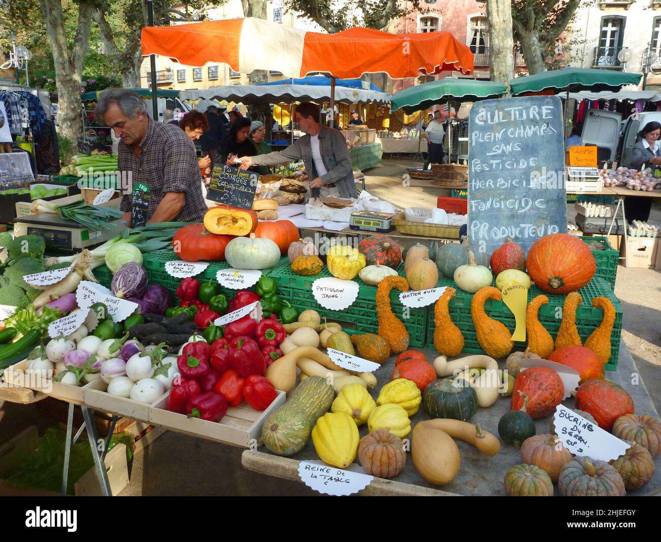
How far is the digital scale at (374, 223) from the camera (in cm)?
389.6
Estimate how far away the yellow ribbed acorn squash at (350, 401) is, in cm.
202.7
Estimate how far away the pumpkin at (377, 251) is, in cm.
292.4
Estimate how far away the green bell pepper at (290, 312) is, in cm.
275.4
